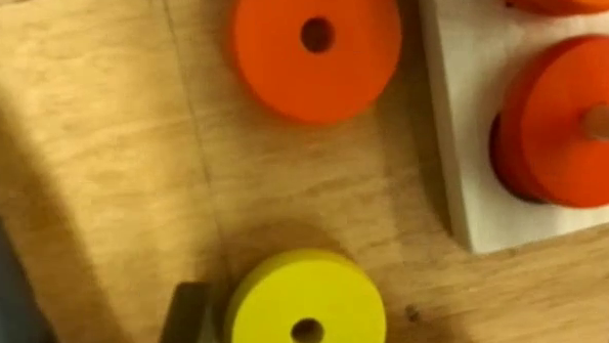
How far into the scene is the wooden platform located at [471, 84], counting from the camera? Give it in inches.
Looks like 6.5 inches.
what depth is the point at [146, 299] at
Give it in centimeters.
17.0 centimeters from the camera.
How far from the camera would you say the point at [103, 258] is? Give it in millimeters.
Close to 167 millimeters.
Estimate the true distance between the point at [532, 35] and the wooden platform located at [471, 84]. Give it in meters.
About 0.017 meters apart.
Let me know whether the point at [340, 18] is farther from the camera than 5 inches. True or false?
True
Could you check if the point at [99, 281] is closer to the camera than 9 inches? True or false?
True
